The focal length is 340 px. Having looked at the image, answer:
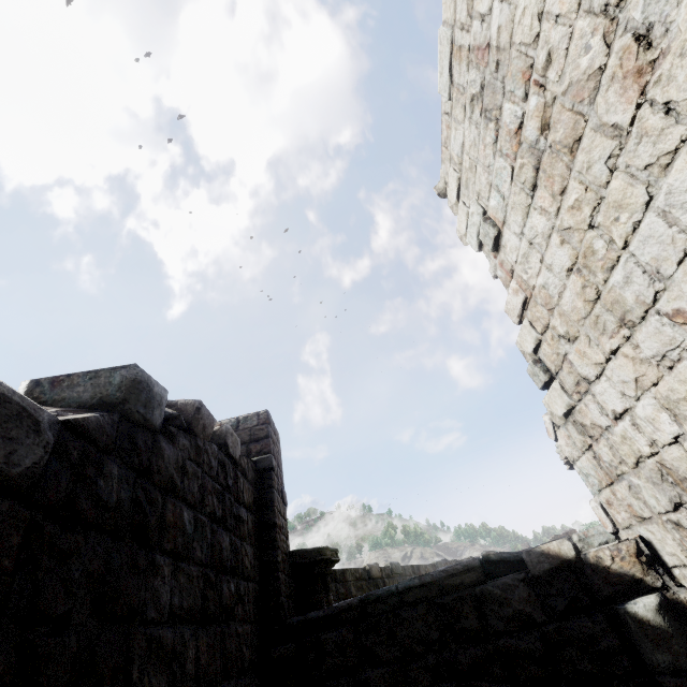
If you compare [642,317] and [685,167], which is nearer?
[685,167]

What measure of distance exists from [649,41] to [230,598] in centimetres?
620

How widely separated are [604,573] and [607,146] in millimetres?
4147

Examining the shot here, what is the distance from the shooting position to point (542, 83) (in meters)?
3.08

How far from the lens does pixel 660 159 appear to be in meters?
2.30

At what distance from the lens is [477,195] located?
16.0 ft

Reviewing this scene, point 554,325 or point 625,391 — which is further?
point 554,325

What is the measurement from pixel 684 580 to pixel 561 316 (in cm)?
277

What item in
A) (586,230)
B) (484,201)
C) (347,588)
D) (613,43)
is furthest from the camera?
(347,588)

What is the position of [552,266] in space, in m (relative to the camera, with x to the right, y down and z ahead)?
(2.29, -0.84, 3.76)

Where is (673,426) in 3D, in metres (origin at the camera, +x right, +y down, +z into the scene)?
(2.76, 0.70, 2.87)

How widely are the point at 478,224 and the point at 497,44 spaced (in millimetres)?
2030

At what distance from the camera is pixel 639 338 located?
2932 millimetres

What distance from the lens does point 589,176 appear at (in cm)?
290

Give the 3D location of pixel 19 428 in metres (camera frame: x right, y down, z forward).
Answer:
(-1.62, 0.43, 1.72)

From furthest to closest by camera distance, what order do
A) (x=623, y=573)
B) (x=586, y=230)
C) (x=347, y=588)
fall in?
(x=347, y=588) → (x=623, y=573) → (x=586, y=230)

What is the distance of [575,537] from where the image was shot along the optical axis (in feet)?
17.1

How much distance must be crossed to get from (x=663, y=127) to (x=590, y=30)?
0.96m

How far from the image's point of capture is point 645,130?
234 cm

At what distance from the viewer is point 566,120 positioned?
2959 mm

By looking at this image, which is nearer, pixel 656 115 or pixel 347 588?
pixel 656 115

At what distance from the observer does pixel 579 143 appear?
2.90 metres

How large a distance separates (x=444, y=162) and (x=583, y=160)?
9.95ft
